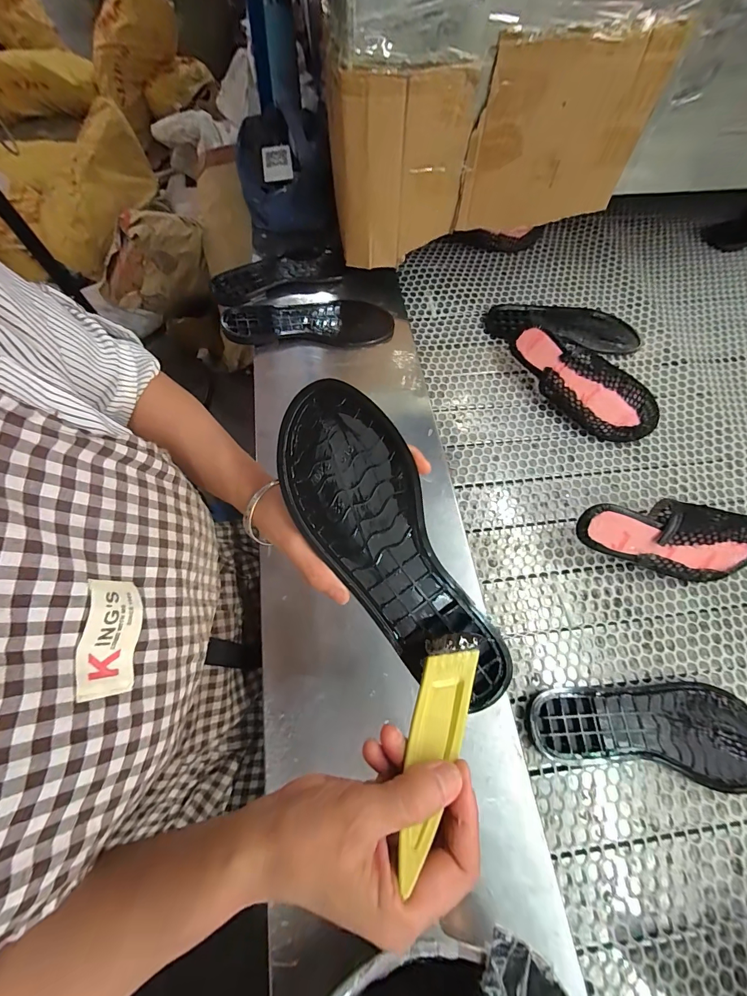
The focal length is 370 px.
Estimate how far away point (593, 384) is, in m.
0.523
